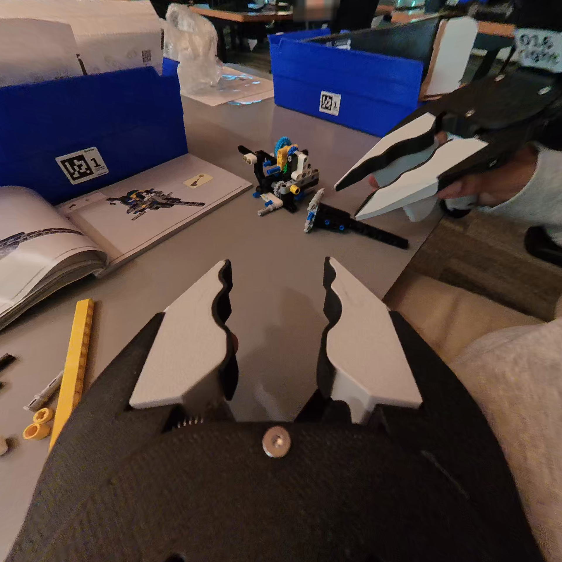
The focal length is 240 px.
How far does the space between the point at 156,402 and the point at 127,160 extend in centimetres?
33.0

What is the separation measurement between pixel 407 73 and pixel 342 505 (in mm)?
476

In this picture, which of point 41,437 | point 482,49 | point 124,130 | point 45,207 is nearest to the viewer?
point 41,437

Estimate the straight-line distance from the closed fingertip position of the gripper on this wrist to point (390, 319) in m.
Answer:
0.082

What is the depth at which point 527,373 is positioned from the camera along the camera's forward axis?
0.447 feet

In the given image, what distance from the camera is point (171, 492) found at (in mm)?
43

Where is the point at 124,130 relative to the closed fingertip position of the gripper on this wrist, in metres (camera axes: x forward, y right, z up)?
(0.115, -0.177, 0.157)

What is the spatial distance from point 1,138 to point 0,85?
4.1cm

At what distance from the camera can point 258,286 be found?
0.205m

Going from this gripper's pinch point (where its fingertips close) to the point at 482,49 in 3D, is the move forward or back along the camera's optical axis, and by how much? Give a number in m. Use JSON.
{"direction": "forward", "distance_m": 0.938}

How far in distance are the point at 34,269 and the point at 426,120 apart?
34.5cm

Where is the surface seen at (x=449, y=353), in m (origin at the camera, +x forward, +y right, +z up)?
(0.184, 0.131, -0.056)

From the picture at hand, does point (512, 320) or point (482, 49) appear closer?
point (512, 320)

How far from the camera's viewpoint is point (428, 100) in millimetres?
386

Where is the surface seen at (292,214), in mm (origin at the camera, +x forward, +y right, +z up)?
(270, 13, 76)

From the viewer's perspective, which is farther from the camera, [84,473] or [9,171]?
[9,171]

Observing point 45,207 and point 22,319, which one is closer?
point 22,319

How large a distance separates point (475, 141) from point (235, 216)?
21.9cm

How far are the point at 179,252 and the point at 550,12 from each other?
12.01 inches

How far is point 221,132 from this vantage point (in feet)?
1.327

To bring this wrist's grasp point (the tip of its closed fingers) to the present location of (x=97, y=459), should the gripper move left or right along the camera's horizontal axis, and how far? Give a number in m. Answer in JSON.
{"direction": "left", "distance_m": 0.039}

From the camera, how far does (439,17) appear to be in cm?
32.2

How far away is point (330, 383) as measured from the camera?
0.073 meters

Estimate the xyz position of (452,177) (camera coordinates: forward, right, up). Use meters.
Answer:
(0.180, 0.131, 0.079)

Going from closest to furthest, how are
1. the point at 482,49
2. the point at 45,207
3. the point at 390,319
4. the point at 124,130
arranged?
the point at 390,319, the point at 45,207, the point at 124,130, the point at 482,49

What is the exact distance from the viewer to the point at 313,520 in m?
0.040

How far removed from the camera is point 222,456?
4.8 centimetres
